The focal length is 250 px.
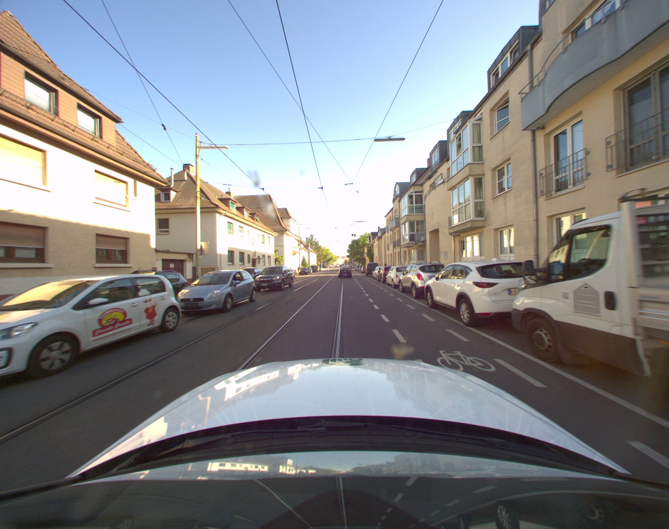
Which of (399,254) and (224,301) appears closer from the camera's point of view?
(224,301)

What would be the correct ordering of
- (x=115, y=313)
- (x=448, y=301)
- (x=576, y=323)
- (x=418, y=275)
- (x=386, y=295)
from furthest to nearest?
1. (x=386, y=295)
2. (x=418, y=275)
3. (x=448, y=301)
4. (x=115, y=313)
5. (x=576, y=323)

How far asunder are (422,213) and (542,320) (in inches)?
857

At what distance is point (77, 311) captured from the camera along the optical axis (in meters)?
4.17

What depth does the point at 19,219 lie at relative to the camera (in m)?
8.84

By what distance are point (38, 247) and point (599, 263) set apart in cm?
1598

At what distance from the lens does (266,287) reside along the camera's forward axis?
15.7 m

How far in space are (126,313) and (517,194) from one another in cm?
1279

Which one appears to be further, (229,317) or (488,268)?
(229,317)

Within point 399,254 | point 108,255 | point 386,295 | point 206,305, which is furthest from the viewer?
point 399,254

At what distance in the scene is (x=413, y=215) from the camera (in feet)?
80.1

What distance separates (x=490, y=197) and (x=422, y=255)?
43.1 feet

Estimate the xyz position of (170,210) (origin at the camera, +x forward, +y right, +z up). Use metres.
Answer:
(22.26, -15.03, 4.62)

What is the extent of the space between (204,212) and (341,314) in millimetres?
20322

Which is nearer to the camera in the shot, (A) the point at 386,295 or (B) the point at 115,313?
(B) the point at 115,313

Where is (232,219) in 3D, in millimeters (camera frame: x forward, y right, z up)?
(25972, -11033, 4417)

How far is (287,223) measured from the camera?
173 feet

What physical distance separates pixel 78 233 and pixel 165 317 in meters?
8.87

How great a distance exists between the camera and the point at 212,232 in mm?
22629

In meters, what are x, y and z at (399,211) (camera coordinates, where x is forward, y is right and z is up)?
(30.05, 7.29, 6.07)

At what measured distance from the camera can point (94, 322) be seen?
439 centimetres

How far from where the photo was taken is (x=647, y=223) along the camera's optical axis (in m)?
2.74

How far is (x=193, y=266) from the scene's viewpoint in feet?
62.6
